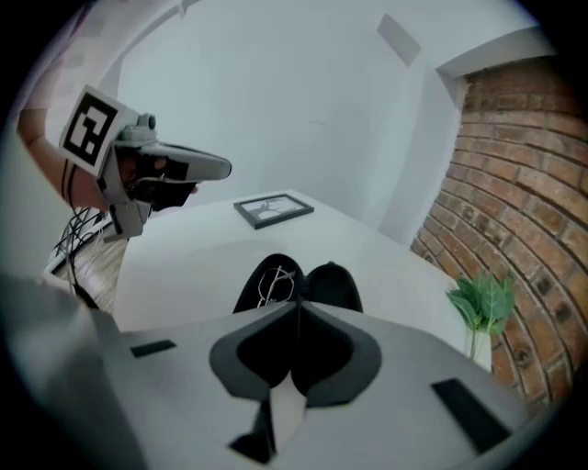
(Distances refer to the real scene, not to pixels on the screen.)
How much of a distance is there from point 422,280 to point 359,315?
0.270 metres

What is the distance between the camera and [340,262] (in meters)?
0.254

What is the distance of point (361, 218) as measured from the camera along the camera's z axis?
71.1 centimetres

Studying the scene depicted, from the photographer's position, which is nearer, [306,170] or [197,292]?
[197,292]

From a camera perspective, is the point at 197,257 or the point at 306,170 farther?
the point at 306,170

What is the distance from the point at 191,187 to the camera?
149 millimetres

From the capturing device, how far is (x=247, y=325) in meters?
0.067

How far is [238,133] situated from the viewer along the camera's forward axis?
1.910 feet

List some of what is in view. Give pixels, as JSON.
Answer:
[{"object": "glasses", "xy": [272, 282]}, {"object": "case", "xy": [336, 286]}]

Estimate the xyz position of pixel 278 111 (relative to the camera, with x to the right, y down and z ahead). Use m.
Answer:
(-0.091, -0.560, 0.509)

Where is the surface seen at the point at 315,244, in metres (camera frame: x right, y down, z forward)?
(0.036, 0.024, 0.293)

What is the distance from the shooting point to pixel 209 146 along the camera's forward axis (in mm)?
627

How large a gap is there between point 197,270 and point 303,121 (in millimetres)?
679

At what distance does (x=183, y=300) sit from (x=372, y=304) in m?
0.277

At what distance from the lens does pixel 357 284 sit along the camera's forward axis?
0.216 meters

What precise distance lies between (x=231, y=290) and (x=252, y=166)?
26.40 inches

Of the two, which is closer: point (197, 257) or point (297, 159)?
point (197, 257)

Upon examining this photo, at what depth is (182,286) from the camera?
16.5cm
